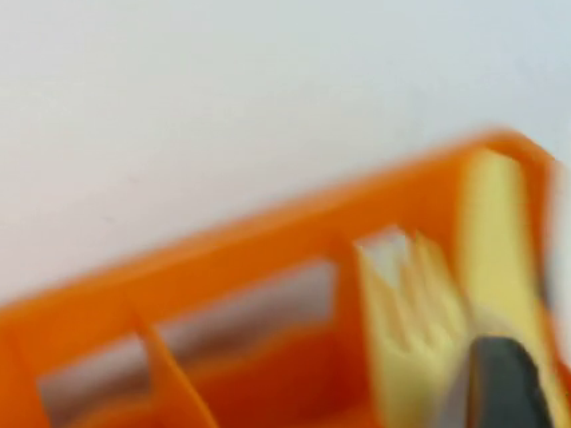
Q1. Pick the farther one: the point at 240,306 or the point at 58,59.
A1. the point at 240,306

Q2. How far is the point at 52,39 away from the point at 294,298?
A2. 5.3 in

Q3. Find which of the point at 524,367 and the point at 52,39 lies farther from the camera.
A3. the point at 52,39

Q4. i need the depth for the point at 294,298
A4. 12.7 in

